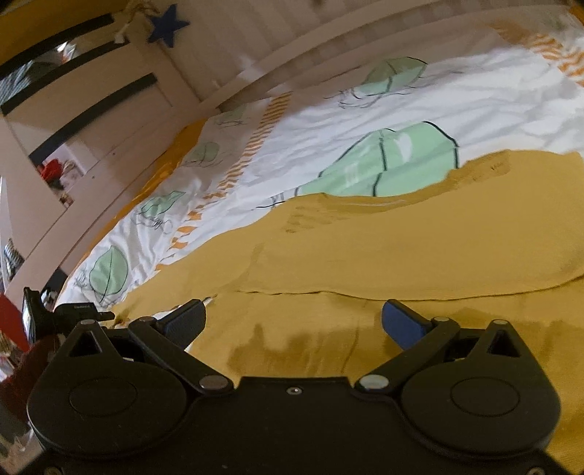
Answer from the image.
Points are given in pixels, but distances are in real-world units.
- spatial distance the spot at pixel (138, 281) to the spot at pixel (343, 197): 0.487 metres
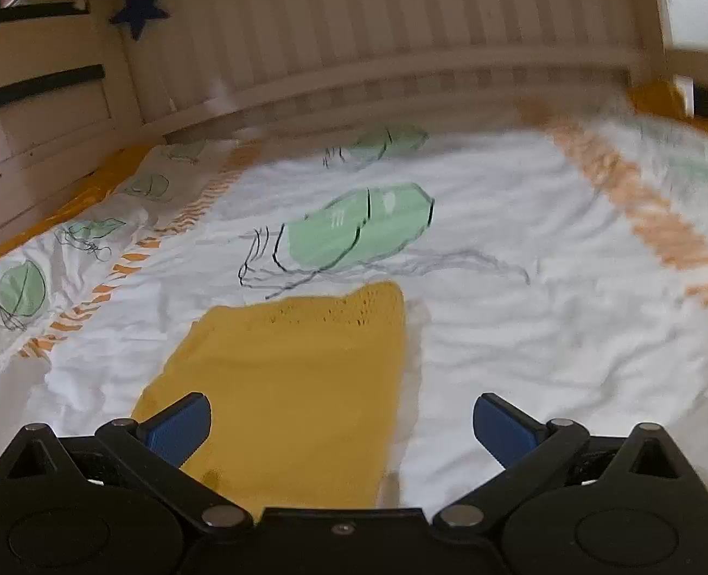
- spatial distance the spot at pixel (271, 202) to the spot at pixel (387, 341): 0.555 metres
